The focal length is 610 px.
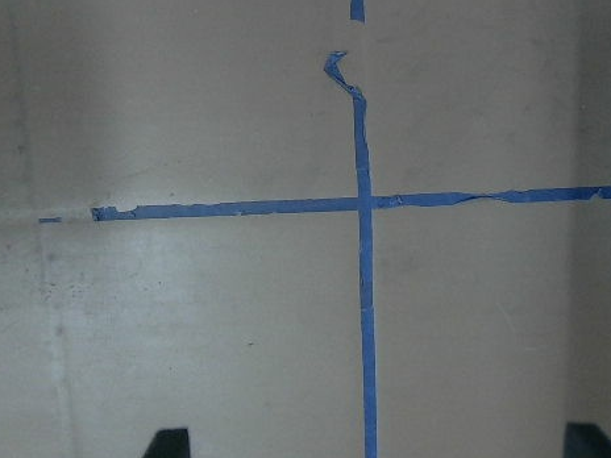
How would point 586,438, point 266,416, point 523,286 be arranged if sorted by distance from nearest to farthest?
1. point 586,438
2. point 523,286
3. point 266,416

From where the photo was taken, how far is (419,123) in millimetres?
451

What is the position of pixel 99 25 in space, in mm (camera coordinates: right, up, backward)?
(-150, 149, -448)

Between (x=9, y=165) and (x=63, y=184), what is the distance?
0.04 m

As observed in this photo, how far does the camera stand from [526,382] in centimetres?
48.6

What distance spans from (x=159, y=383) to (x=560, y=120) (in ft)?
1.23

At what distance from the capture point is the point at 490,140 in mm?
450

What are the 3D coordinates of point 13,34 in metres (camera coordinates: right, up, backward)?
(-0.214, 0.143, -0.452)

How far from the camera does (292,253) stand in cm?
47.4

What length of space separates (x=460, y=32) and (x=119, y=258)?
310 mm

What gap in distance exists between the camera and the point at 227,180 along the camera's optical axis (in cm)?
46.6

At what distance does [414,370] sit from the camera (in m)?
0.49

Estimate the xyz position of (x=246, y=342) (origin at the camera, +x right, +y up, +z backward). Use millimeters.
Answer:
(-46, -91, -490)

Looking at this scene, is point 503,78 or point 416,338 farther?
point 416,338

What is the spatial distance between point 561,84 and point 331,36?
17.4 cm

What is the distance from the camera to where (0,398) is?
509mm

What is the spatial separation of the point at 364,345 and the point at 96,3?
1.074ft

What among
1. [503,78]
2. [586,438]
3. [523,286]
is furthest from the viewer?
[523,286]

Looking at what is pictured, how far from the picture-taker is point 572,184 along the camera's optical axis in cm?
45.4

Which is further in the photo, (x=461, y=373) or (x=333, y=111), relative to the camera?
(x=461, y=373)

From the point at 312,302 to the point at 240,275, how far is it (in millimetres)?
60

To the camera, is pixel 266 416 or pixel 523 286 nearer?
pixel 523 286

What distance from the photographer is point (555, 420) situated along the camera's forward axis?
49.1 centimetres
